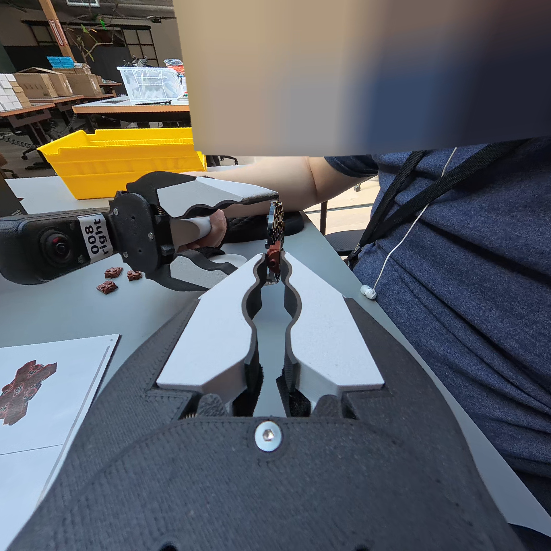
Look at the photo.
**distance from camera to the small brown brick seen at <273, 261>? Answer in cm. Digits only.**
14.4

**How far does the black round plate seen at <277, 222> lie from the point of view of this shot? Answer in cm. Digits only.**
16.0

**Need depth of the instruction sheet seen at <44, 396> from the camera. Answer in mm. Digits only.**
192

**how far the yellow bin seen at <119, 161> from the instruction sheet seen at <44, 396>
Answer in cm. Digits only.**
45.0

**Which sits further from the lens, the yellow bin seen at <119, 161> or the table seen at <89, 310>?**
yellow bin

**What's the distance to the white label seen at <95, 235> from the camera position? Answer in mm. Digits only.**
196

